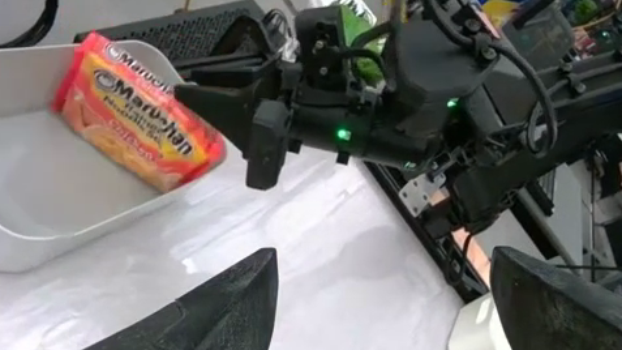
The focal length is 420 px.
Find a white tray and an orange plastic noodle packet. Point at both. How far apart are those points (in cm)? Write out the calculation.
White tray: pixel (30, 193), depth ≈ 33.7 cm
Orange plastic noodle packet: pixel (118, 105), depth ≈ 35.4 cm
Gap in the image plane ≈ 9.7 cm
Depth gap = 35.4 - 33.7 = 1.7 cm
Straight-line distance = √(gap in the image plane² + depth gap²) = √(9.7² + 1.7²) = 9.8 cm
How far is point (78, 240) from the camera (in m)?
0.313
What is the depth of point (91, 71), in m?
0.343
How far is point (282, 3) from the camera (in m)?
2.505
